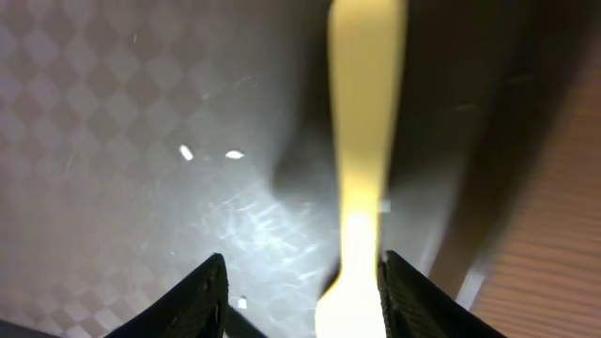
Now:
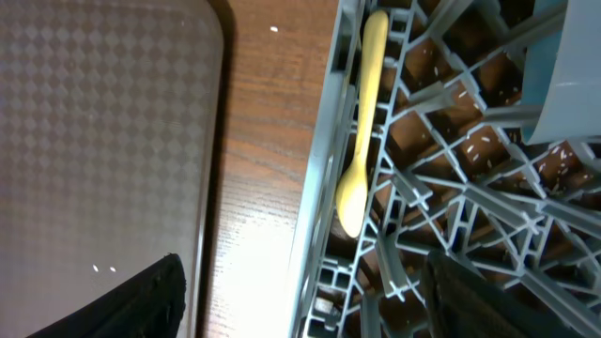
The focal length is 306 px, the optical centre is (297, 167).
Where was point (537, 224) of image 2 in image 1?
out of view
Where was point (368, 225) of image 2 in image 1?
out of view
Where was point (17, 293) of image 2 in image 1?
[15, 304]
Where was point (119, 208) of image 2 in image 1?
[244, 118]
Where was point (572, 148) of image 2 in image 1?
out of view
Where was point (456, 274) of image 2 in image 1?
on the gripper
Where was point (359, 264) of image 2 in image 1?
out of view
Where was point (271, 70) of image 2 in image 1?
out of view
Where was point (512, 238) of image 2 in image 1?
out of view
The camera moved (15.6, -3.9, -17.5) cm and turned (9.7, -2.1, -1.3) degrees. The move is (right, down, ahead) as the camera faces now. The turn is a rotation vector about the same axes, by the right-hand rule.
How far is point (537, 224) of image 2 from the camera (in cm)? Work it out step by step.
Same point in image 1: out of view, so can't triangulate
Estimated depth ≈ 21.7 cm
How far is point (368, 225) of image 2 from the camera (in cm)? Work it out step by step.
Same point in image 1: out of view, so can't triangulate
Estimated depth ≈ 24.5 cm
